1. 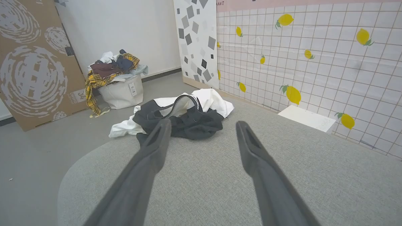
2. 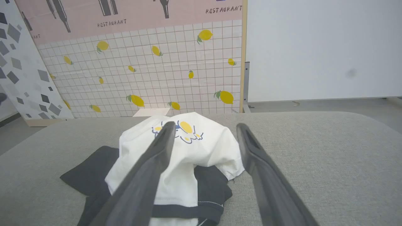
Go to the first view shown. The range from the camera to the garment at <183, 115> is 38.3 cm.
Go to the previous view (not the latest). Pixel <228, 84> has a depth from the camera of 123.8 cm.
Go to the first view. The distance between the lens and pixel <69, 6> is 125.9 cm.
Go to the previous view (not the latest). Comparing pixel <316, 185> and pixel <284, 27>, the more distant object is pixel <284, 27>.
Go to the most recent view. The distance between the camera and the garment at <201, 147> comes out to 21.9 cm.
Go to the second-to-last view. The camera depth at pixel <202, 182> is 27.4 cm.
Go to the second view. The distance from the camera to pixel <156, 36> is 82.8 cm.
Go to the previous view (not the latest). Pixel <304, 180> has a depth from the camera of 26.3 cm.
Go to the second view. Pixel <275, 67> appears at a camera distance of 99.4 cm.
